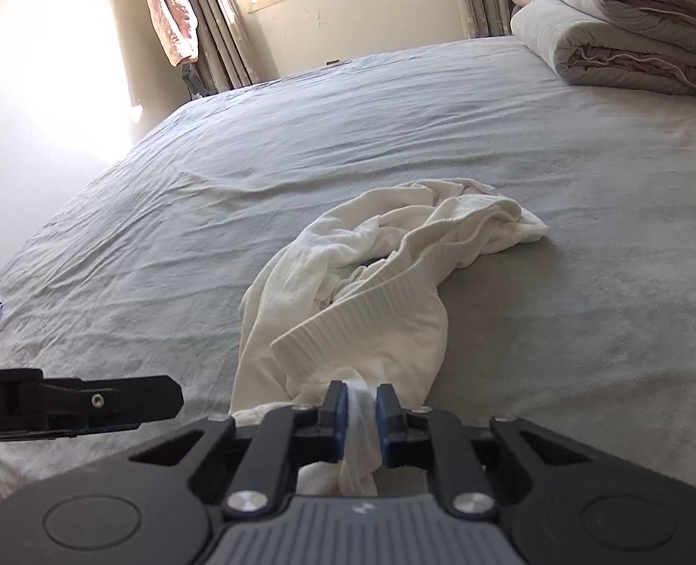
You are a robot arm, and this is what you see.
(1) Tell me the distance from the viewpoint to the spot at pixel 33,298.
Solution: Approx. 50.0cm
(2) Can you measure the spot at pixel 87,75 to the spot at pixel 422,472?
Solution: Approx. 236.1cm
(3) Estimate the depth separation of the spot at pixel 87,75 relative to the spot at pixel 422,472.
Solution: Approx. 138.4cm
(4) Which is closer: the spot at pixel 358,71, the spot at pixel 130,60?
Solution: The spot at pixel 358,71
